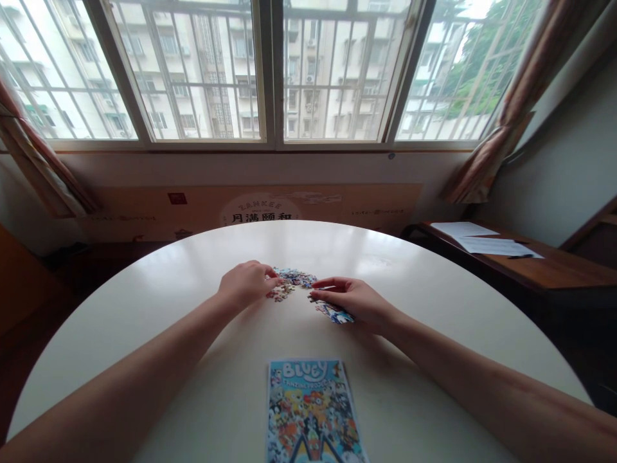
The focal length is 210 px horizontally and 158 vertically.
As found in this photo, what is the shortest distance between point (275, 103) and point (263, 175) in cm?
49.3

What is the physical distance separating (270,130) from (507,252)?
1.513 m

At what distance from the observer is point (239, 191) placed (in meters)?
1.324

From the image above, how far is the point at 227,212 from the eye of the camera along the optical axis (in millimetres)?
1393

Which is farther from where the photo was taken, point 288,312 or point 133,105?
point 133,105

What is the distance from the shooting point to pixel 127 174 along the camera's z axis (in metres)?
1.127

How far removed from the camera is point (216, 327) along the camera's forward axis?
0.843ft

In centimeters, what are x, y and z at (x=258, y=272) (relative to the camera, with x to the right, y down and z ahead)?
(-8.7, 9.4, 34.4)

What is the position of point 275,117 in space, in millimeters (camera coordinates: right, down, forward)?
(-194, -854, 1146)

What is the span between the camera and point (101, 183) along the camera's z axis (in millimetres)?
1138

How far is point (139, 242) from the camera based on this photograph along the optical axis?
4.659 feet

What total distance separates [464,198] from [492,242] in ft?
1.608

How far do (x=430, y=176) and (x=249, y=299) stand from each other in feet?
5.704

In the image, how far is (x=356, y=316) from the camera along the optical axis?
0.304 meters

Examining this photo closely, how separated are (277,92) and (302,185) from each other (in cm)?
65.5

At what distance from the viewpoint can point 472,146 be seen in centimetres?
150.1

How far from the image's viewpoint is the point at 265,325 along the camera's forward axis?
12.90 inches

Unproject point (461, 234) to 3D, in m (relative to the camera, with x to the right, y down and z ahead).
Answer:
(0.890, 0.028, 1.341)

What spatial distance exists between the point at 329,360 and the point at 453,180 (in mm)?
1780
